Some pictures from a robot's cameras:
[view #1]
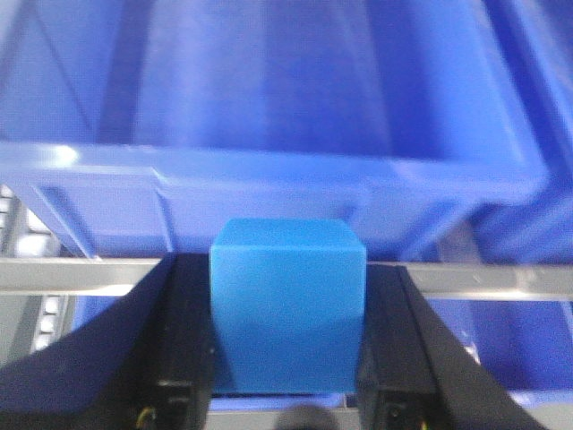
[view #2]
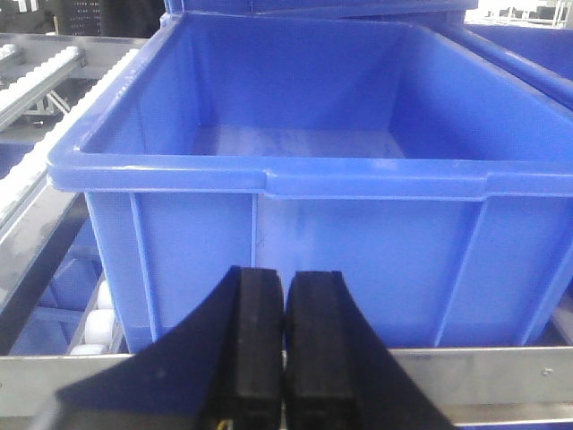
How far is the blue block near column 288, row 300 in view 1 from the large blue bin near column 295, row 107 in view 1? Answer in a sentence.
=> Between the blue block near column 288, row 300 in view 1 and the large blue bin near column 295, row 107 in view 1, the distance is 40.9 cm.
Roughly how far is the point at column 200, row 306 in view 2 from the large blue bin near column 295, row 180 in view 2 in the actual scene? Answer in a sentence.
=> The distance of the point at column 200, row 306 in view 2 from the large blue bin near column 295, row 180 in view 2 is about 14.7 cm.
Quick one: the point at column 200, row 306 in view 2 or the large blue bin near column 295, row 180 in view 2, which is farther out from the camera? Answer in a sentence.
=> Comparing how far the large blue bin near column 295, row 180 in view 2 and the point at column 200, row 306 in view 2 are from the camera, the farther is the large blue bin near column 295, row 180 in view 2.
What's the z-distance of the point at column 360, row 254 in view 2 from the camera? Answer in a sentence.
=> The point at column 360, row 254 in view 2 lies at roughly 28.4 cm from the camera.
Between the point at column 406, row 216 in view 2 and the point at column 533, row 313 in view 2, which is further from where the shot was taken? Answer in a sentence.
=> Between the point at column 533, row 313 in view 2 and the point at column 406, row 216 in view 2, the greater distance from the camera belongs to the point at column 533, row 313 in view 2.
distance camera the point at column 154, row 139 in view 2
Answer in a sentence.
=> The distance from the camera to the point at column 154, row 139 in view 2 is 41.1 cm.
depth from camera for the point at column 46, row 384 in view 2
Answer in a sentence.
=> From where the picture was taken, the point at column 46, row 384 in view 2 is about 31.4 cm away.
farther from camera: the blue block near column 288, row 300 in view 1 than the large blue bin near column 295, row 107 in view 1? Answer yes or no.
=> no
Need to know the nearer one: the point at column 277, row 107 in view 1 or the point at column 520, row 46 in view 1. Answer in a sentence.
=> Comparing the point at column 277, row 107 in view 1 and the point at column 520, row 46 in view 1, the smaller distance from the camera belongs to the point at column 520, row 46 in view 1.
